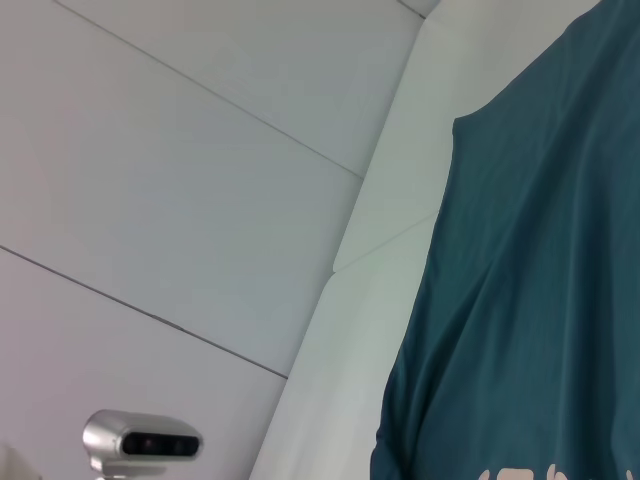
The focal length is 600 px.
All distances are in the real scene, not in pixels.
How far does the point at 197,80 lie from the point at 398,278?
21.82 inches

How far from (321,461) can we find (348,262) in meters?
0.351

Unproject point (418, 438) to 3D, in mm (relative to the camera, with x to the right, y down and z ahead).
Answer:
(76, 161, 502)

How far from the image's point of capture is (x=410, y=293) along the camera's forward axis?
0.678 m

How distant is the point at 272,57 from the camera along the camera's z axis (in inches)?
44.27

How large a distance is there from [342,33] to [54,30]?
52.0 cm

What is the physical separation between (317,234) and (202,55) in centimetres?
37.4

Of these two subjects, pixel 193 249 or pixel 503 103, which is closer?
pixel 503 103

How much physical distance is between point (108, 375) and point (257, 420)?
23.1 cm

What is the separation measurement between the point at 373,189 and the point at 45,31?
0.584 meters

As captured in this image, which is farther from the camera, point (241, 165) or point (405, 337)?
point (241, 165)

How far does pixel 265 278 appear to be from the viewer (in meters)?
1.004

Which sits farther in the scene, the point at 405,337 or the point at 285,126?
the point at 285,126

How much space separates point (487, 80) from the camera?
77.5cm

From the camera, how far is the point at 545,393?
0.396 meters

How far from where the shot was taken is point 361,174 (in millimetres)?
1133

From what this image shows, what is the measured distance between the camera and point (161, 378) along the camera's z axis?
35.61 inches

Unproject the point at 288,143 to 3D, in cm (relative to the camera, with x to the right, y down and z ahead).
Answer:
(-6.7, -17.9, 109.0)

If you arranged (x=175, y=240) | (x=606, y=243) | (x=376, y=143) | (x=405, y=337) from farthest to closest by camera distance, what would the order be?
(x=376, y=143) > (x=175, y=240) > (x=405, y=337) > (x=606, y=243)

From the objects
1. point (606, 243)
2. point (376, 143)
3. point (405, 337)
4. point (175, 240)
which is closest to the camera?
point (606, 243)

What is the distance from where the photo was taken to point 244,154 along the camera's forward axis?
3.447ft

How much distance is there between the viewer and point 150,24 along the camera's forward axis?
1.049 meters

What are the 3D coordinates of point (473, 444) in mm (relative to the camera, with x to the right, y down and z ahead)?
(106, 144, 437)
